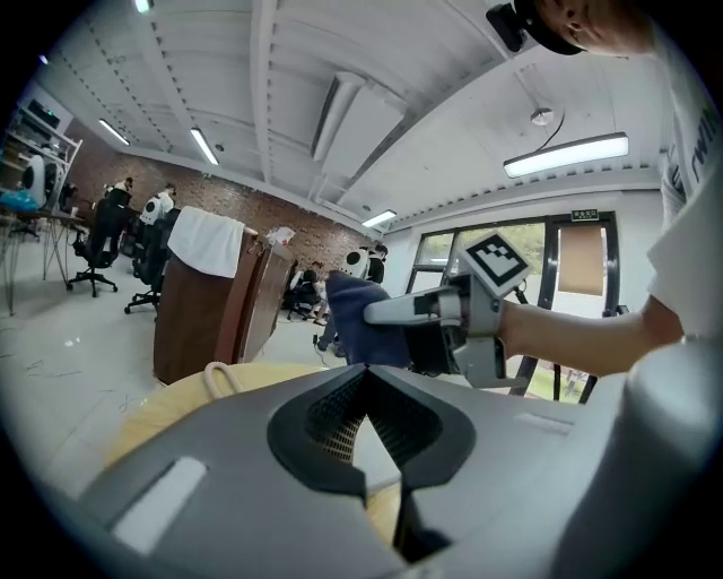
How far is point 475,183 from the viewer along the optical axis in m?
1.999

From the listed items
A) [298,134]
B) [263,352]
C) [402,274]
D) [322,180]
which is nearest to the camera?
[263,352]

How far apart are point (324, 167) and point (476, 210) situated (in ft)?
8.154

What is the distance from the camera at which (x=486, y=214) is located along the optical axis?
7.167 feet

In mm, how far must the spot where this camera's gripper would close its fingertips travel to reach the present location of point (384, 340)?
79

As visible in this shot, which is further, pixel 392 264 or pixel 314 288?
pixel 392 264

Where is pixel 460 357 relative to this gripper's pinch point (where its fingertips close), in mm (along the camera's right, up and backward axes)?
(85, -18, -31)

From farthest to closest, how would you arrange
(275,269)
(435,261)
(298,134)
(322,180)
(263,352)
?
(435,261)
(322,180)
(298,134)
(263,352)
(275,269)

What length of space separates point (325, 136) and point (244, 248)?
6.503 ft

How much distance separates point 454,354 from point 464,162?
257.9cm

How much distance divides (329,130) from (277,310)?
7.069ft

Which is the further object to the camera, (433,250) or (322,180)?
(433,250)

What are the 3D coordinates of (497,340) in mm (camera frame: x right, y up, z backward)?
(132, -56, -135)

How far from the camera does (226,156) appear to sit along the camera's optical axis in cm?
261.6

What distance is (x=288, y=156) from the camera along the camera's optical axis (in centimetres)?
254.6

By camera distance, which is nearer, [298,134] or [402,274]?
[298,134]

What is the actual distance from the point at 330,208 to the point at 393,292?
2585mm

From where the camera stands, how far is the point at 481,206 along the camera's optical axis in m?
2.152

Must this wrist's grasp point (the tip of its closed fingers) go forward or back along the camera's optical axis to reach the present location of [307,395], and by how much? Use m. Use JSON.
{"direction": "back", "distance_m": 0.042}

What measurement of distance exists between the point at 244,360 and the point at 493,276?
4.114ft

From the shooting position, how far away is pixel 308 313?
132.02 inches

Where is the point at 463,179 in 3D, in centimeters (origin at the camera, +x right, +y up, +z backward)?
(146.6, 150.4, -201.5)

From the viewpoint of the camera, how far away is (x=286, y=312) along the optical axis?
125.14 inches

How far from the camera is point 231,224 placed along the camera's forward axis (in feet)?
1.850

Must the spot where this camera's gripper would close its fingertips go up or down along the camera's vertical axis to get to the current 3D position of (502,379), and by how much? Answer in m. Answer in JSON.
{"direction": "down", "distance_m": 0.037}

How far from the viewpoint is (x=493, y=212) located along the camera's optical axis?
2.063 m

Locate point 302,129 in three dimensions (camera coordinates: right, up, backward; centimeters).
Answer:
(-86.5, 222.1, -187.4)
